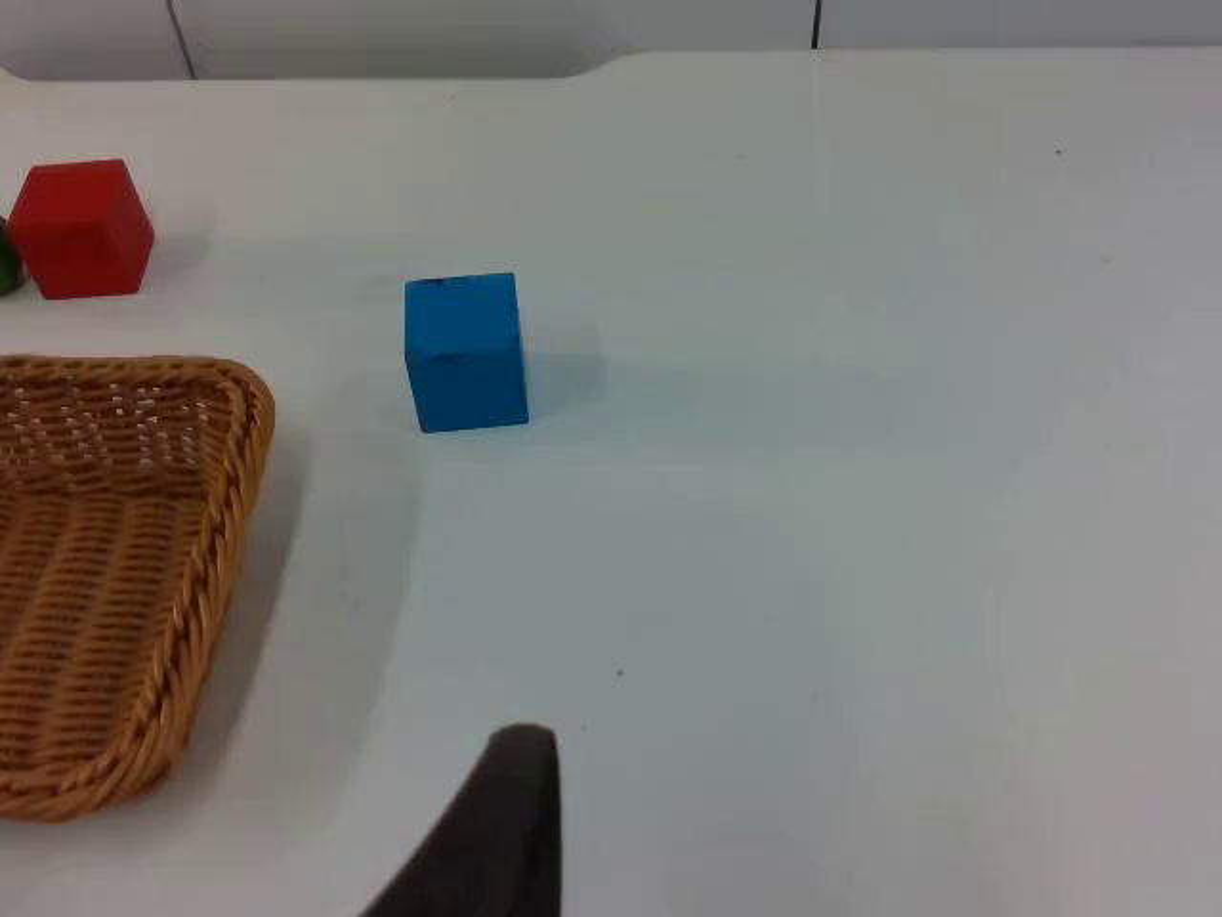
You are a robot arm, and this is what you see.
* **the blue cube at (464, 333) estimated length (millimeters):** 67
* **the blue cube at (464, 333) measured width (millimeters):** 48
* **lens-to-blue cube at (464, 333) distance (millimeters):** 499
